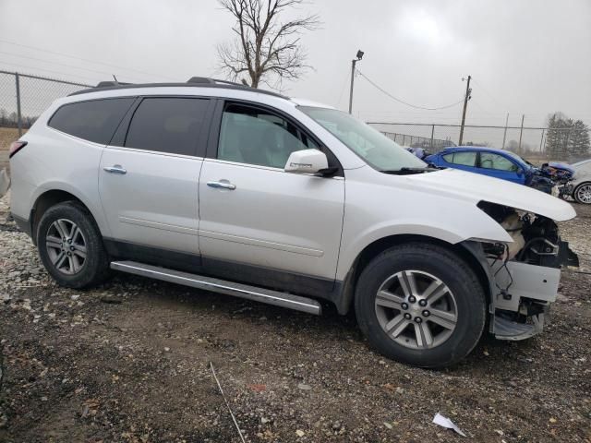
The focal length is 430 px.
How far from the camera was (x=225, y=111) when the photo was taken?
3.43m

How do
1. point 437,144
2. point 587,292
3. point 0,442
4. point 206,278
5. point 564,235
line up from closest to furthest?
point 0,442 → point 206,278 → point 587,292 → point 564,235 → point 437,144

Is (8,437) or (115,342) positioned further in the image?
(115,342)

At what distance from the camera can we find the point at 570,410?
8.46 feet

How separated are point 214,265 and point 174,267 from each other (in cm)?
45

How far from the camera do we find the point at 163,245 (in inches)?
140

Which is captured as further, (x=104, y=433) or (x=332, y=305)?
(x=332, y=305)

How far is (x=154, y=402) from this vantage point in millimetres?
2443

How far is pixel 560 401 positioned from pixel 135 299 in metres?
3.39

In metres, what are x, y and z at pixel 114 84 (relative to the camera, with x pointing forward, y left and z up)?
(4.16, 1.75, 1.33)

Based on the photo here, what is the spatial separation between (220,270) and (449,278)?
1.72 m

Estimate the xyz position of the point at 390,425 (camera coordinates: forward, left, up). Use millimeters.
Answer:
(2354, -518, -1115)

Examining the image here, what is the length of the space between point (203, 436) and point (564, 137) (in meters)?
23.7

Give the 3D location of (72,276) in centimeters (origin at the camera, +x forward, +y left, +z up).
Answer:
(394, 205, -50)

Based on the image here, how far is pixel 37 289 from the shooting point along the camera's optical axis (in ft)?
13.1

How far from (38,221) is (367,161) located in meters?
3.22

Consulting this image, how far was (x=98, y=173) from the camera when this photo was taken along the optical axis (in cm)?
371

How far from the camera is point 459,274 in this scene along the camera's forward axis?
2717 millimetres

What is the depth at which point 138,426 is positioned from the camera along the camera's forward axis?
2246 mm

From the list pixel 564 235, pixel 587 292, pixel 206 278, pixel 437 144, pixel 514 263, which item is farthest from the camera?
pixel 437 144

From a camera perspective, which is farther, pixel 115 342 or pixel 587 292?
pixel 587 292

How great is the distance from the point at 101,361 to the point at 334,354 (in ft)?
5.21

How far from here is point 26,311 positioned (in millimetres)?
3539
